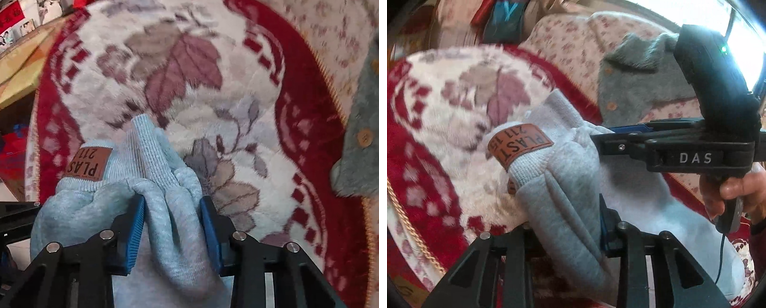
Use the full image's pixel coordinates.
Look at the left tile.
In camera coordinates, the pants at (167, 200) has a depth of 0.109 m.
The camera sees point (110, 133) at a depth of 0.232 m.
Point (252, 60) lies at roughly 0.236 m from the camera.
